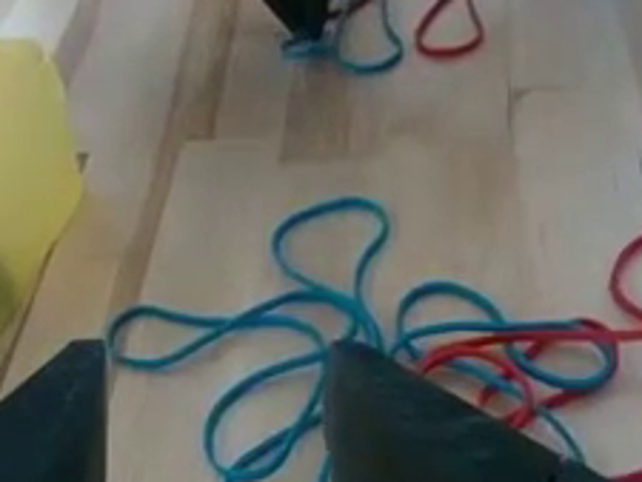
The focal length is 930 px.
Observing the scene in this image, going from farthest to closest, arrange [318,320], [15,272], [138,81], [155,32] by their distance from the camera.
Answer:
[155,32], [138,81], [15,272], [318,320]

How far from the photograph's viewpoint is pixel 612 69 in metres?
0.380

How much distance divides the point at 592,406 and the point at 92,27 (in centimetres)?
32.2

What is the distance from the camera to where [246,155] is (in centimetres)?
38.1

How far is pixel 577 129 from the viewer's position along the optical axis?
1.180 ft

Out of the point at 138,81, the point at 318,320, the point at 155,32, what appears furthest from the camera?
the point at 155,32

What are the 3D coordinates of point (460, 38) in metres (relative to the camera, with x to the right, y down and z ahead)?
(0.057, -0.087, 0.412)

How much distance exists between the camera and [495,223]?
332 mm

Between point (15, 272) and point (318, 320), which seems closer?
point (318, 320)

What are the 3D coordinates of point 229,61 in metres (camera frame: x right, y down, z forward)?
(-0.044, -0.084, 0.432)

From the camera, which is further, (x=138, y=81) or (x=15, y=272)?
(x=138, y=81)

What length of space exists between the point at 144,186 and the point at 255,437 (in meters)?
0.134

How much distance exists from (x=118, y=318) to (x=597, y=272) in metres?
0.159

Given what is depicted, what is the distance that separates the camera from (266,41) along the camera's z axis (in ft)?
1.434

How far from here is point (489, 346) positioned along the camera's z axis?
0.968 ft

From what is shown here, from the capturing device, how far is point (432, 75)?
397mm

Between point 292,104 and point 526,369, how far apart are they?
0.164m

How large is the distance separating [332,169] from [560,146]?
0.267ft

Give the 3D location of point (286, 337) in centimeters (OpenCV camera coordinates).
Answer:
(-1.3, 3.2, 31.1)

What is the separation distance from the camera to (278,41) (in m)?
0.435

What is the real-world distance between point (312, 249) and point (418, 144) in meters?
0.065

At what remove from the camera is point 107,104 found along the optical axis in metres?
0.426

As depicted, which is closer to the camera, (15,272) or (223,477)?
(223,477)
